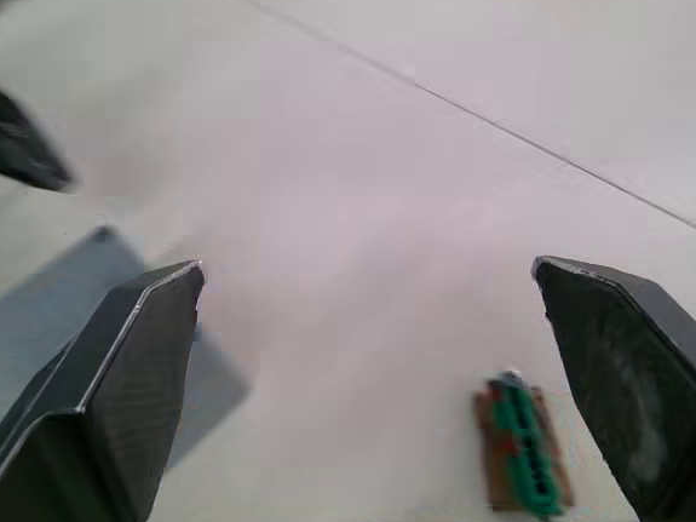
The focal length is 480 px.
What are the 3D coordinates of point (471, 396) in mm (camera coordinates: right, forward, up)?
(46, 180, -51)

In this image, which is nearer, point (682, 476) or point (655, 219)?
point (682, 476)

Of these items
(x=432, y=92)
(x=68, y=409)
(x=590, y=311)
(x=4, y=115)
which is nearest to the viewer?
(x=68, y=409)

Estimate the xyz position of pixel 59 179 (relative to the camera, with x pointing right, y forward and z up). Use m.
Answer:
(-0.103, 0.165, 0.029)

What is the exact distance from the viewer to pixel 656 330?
66mm

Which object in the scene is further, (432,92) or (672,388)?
(432,92)

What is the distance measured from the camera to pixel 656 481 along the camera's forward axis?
6.6cm

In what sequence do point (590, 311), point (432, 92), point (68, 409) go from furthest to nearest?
point (432, 92)
point (590, 311)
point (68, 409)

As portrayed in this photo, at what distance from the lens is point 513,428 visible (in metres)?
0.159

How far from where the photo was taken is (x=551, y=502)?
5.63 inches

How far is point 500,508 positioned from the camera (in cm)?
15.7

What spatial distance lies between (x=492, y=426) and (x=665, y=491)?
110mm

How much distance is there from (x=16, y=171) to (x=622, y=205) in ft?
0.816

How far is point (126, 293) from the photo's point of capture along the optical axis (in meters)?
0.075

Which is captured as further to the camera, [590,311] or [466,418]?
[466,418]

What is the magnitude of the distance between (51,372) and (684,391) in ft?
0.271

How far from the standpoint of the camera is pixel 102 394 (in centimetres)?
5.9

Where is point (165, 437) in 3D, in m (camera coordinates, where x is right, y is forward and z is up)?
(-0.030, 0.077, -0.029)

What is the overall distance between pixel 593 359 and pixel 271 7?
37.6cm

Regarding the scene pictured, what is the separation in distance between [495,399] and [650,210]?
12.1cm

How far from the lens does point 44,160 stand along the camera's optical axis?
160 millimetres

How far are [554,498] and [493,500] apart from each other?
23 millimetres

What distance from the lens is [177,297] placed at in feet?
0.280
